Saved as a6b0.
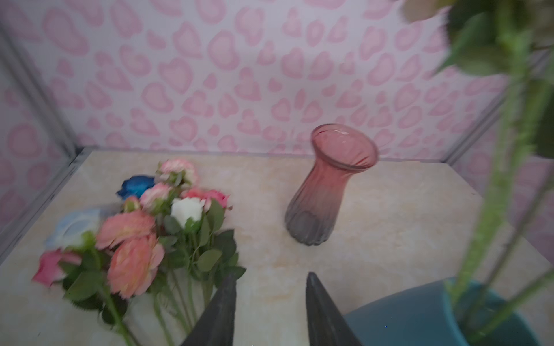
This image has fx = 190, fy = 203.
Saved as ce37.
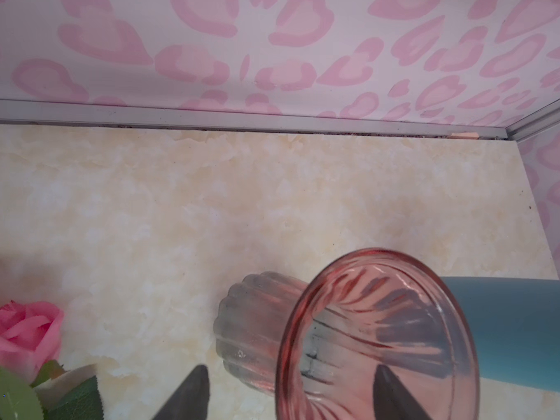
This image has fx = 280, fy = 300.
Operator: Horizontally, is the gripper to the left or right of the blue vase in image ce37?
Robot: left
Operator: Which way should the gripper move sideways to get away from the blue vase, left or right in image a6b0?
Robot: left
